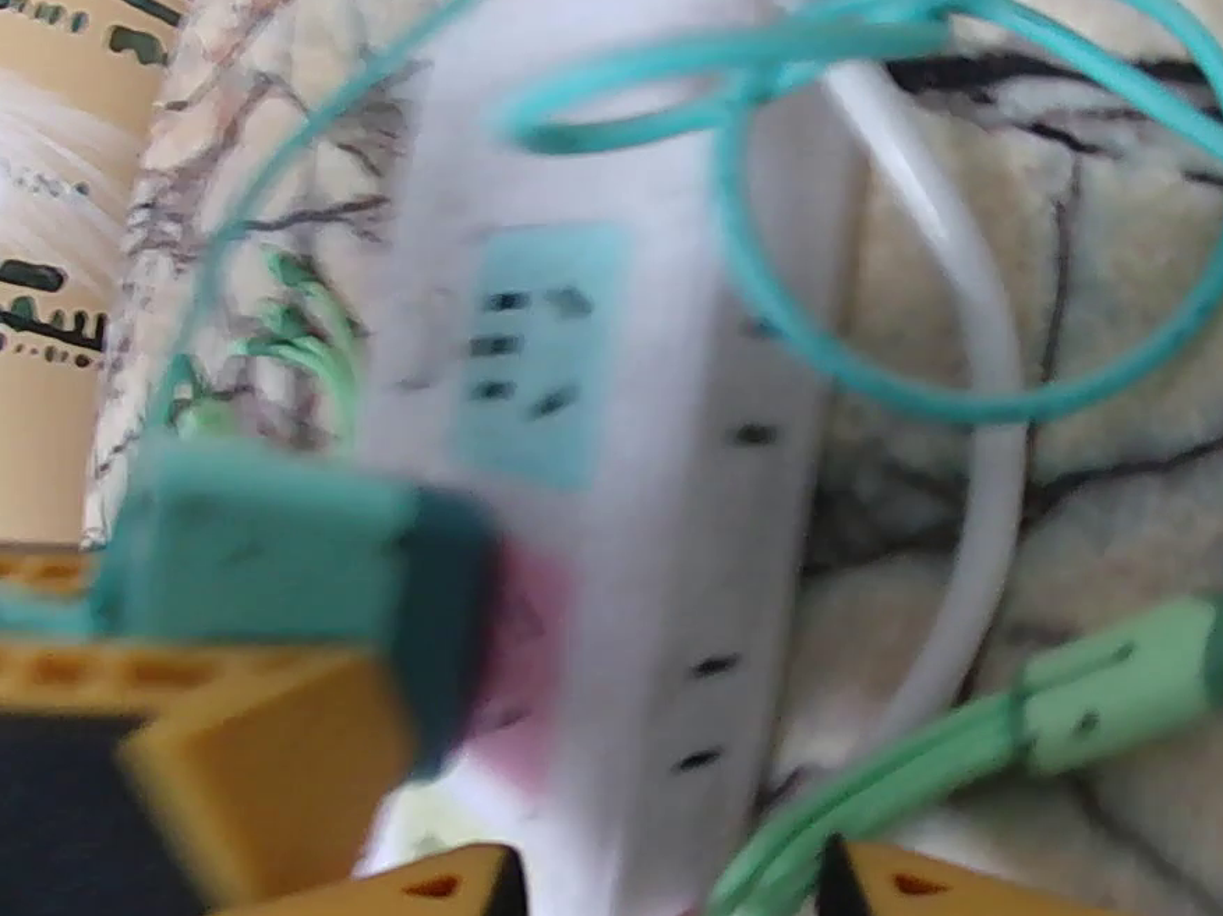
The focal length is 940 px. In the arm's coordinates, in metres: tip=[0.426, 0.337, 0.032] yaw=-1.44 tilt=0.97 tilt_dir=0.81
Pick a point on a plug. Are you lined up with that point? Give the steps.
Plug: at (294, 558)
Where the gripper would land if lowered vertically: (795, 783)
Error right in the picture ≈ -0.034 m
Error up in the picture ≈ 0.027 m
Picture right, in the arm's axes = (cos(yaw), sin(yaw)) = (cos(-1.44), sin(-1.44)) = (0.130, -0.991)
Picture up, in the arm's axes = (-sin(yaw), cos(yaw)) = (0.991, 0.130)
Move = error right * picture right + error up * picture up = -0.034 * (0.130, -0.991) + 0.027 * (0.991, 0.130) = (0.022, 0.037) m
Goal = tip + move = (0.426, 0.337) + (0.022, 0.037) = (0.448, 0.374) m
Distance to move = sqrt(0.022^2 + 0.037^2) = 0.043 m
Lined up (within 0.02 m)? 0.043 >= 0.02, so no
